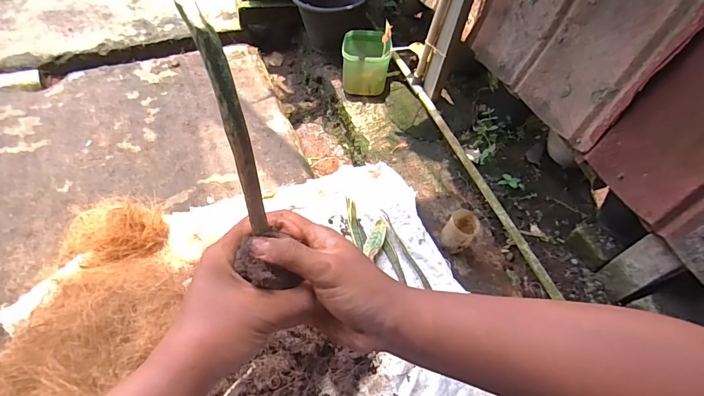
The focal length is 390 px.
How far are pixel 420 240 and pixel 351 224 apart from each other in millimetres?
173

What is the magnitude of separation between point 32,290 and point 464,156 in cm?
109.4

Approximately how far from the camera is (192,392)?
263 mm

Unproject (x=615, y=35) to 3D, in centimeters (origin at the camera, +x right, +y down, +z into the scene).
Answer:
(48.2, -29.9, 73.7)

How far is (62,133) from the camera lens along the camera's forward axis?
1091 millimetres

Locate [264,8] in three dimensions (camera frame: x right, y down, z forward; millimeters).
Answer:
(-345, -746, 1480)

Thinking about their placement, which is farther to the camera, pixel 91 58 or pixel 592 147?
pixel 91 58

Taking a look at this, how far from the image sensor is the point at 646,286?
0.871m

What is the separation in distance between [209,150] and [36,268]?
0.494 metres

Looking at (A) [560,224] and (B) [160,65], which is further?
(B) [160,65]

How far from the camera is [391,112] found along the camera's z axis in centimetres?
126.7

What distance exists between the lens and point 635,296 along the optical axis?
0.903 meters

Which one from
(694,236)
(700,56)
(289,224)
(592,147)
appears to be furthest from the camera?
(592,147)

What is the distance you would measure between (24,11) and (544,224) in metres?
1.987

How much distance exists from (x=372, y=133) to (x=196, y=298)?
3.243ft

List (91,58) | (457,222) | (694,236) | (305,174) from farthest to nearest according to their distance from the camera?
(91,58) → (305,174) → (457,222) → (694,236)

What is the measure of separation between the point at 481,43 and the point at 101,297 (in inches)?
42.01

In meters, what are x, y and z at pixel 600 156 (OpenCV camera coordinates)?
(0.495, -0.084, 0.812)

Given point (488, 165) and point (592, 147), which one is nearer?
point (592, 147)

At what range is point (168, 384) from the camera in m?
0.255

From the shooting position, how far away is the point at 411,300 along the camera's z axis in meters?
0.309

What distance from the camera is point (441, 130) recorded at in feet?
3.837

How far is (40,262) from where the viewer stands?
853 millimetres
